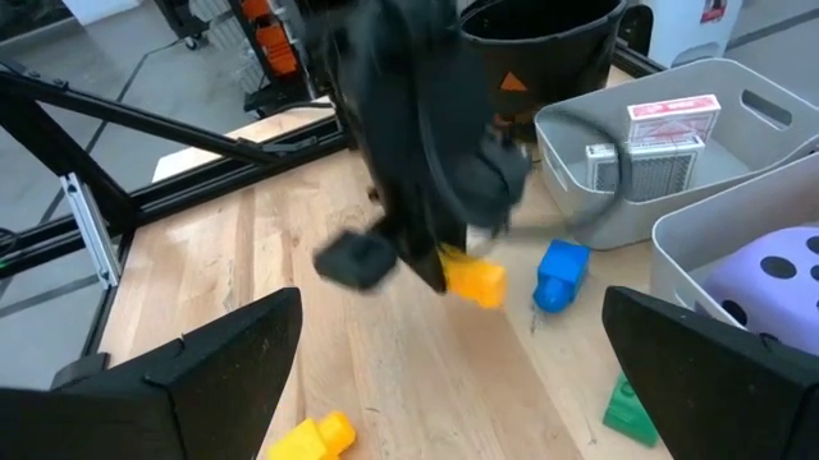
Input: A puck slides from the green block seen at (627, 419) horizontally toward the right border of the image. Will it go over the image's central vertical line?
Output: no
Input: From the camera's view, if the gripper moved a little leftward, would the space between it and the blue block seen at (561, 268) get smaller or larger?
Output: larger
Input: For the blue block seen at (561, 268) to switch to the other side of the gripper, must it move left or right in the camera's view?
Output: left
Input: Scanning this photo from bottom to top, which do you reach first, the blue block seen at (561, 268) or the green block seen at (627, 419)?
Output: the green block
